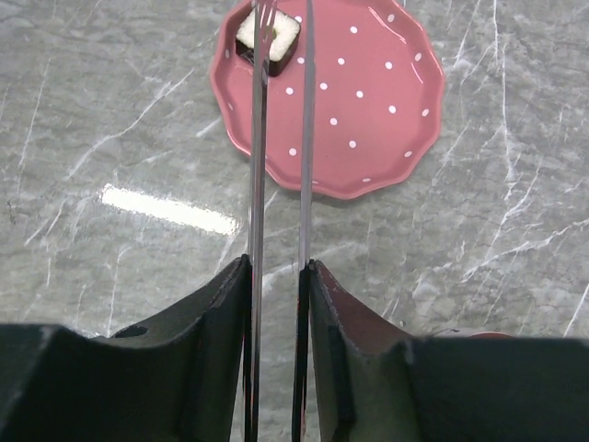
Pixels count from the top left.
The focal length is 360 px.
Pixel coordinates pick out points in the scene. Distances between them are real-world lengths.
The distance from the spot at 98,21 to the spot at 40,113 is 8.9 centimeters.
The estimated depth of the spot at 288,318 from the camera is 28.8 centimeters.
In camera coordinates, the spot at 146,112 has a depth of 28.7 centimeters.
